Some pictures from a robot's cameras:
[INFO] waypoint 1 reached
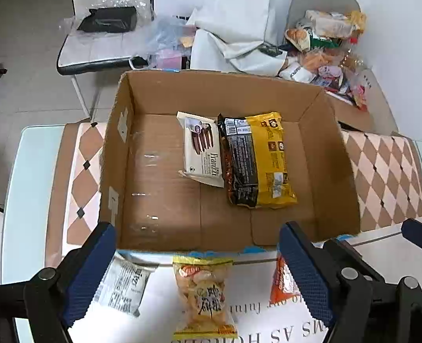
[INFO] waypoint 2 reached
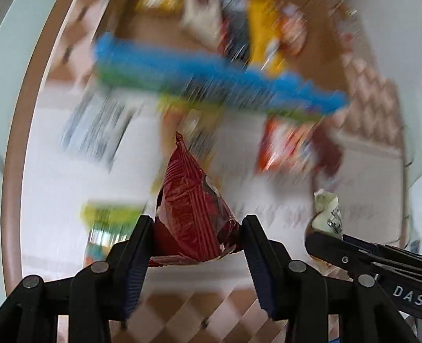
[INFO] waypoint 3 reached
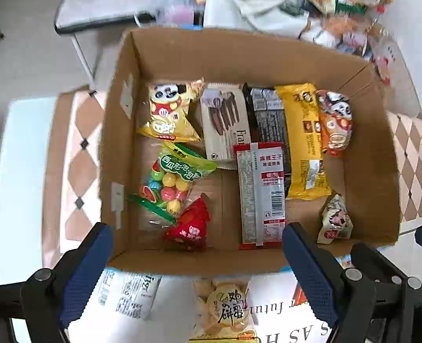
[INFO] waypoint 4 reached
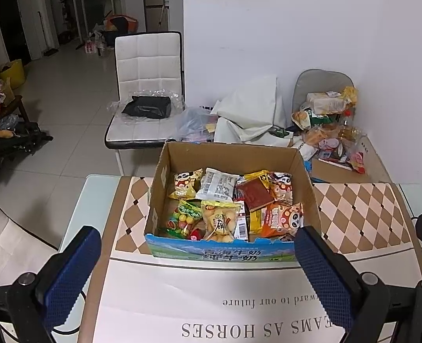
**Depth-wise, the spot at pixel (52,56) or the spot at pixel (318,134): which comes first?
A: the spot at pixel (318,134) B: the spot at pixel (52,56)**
A: the spot at pixel (318,134)

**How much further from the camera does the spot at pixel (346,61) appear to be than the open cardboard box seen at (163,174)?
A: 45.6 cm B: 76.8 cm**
A: 45.6 cm

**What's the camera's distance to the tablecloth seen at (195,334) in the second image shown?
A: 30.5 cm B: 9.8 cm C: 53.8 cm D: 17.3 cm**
A: 30.5 cm

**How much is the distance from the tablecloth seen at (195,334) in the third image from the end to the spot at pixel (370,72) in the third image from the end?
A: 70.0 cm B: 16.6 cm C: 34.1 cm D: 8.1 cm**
A: 70.0 cm

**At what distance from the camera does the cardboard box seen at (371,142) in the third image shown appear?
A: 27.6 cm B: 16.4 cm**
A: 27.6 cm

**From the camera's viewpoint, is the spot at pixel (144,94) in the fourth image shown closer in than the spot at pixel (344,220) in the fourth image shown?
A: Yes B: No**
B: No

